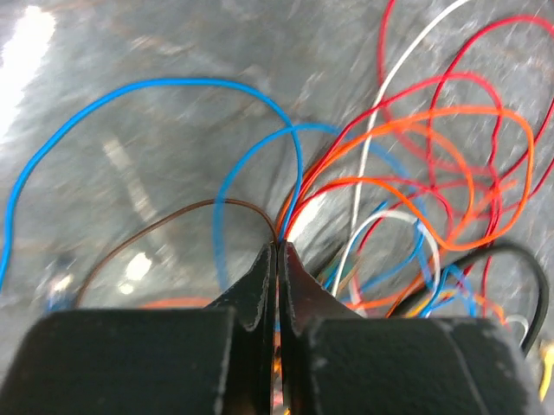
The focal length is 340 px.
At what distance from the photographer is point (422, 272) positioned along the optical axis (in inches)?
7.85

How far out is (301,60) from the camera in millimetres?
126

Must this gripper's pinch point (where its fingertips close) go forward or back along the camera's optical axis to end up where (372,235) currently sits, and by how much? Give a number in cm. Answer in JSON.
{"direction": "forward", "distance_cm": 2.4}

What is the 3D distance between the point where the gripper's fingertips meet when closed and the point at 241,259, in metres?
0.017

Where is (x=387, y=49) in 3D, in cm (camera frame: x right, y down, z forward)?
(4.2, -6.4, 13.6)

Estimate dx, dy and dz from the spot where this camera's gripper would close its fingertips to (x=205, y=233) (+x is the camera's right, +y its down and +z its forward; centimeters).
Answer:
(-3.0, -0.9, -0.9)

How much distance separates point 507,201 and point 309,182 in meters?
0.139

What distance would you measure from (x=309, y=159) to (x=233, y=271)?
0.198ft

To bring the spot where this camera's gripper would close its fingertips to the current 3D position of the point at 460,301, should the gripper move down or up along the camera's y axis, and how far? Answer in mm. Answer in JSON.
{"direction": "down", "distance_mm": 45}

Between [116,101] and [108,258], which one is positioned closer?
[116,101]

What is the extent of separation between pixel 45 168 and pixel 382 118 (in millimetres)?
130

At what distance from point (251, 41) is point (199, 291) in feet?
0.343

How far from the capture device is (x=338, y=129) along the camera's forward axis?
0.143 meters

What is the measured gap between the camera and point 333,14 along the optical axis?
0.123 m

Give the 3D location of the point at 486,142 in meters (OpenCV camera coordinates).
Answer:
(0.108, -0.035, 0.177)

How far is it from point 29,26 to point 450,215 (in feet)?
0.655

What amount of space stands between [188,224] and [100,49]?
6.7cm

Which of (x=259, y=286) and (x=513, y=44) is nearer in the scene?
(x=259, y=286)

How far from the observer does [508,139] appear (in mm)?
183

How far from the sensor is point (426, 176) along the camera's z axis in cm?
17.2

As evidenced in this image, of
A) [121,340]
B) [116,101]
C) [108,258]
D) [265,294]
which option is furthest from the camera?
[108,258]

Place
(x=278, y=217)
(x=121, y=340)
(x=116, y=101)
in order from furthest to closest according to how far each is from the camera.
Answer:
1. (x=278, y=217)
2. (x=116, y=101)
3. (x=121, y=340)

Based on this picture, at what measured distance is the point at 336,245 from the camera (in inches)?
6.57

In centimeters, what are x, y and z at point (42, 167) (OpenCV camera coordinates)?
(-7.8, -1.4, 11.0)

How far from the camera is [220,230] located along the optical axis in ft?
0.468

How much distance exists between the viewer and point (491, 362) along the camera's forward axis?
0.030 m

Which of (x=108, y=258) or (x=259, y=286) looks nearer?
(x=259, y=286)
